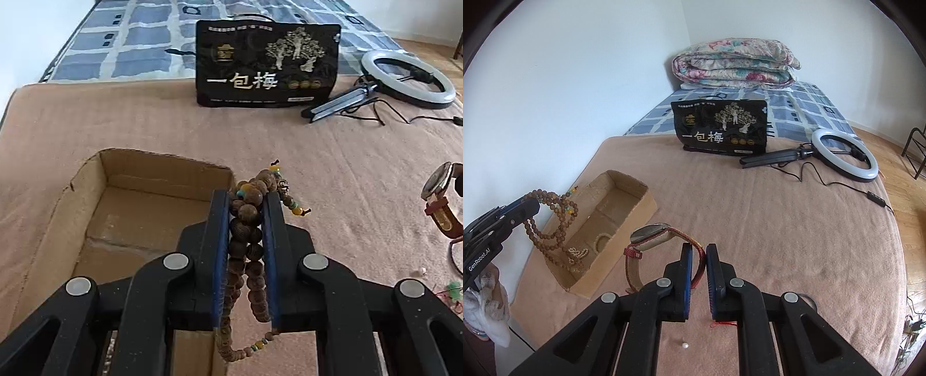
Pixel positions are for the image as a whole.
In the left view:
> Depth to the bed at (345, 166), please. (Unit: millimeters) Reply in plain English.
The bed at (345, 166) has a depth from the camera of 448 millimeters.
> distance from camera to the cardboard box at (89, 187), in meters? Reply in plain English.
Relative to the camera, the cardboard box at (89, 187) sits at a depth of 0.343 meters.
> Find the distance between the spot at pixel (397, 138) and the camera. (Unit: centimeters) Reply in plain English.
The spot at pixel (397, 138) is at a depth of 50.2 centimeters.
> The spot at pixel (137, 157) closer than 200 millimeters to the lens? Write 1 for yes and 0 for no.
0
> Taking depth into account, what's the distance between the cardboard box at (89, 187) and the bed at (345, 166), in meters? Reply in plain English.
Measured point to point, the cardboard box at (89, 187) and the bed at (345, 166) are 0.350 meters apart.
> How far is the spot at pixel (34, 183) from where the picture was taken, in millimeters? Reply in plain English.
The spot at pixel (34, 183) sits 374 millimeters from the camera.
